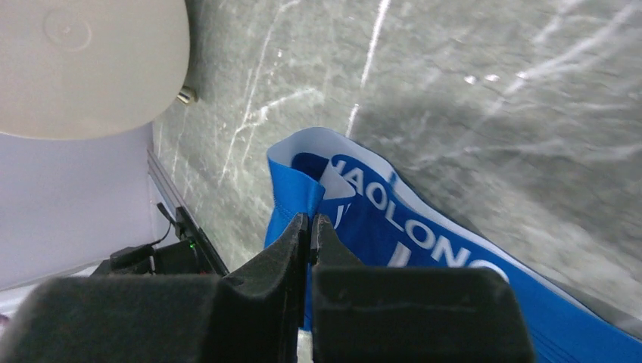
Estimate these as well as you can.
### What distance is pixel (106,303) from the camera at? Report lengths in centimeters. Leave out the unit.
3.2

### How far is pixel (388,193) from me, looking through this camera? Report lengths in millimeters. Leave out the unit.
210

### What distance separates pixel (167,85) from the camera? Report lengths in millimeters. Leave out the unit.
399

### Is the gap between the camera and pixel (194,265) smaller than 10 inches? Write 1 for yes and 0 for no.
0

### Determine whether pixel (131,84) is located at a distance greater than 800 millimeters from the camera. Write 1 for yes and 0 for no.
0

